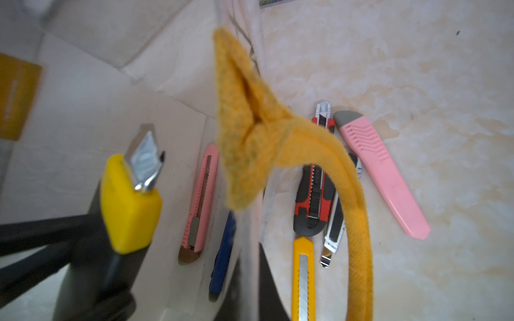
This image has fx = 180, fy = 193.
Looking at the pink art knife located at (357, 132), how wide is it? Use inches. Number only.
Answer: 1.2
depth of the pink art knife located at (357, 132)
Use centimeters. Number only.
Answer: 22.2
